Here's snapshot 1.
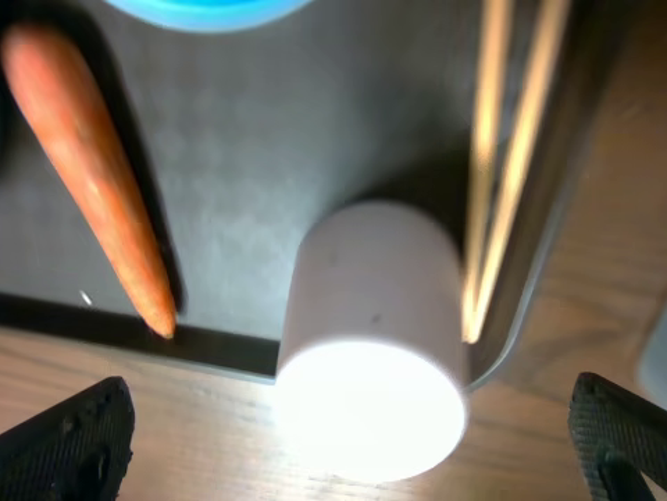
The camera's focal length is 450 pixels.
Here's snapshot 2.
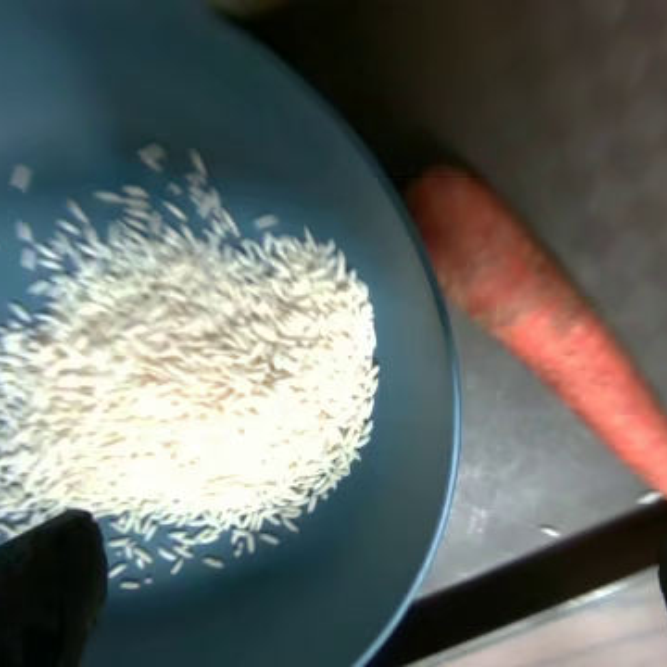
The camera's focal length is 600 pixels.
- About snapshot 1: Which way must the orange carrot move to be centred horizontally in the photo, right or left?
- right
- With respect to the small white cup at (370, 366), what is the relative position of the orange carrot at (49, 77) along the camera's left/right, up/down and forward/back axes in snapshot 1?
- 11.3 cm left / 9.4 cm up / 4.0 cm forward
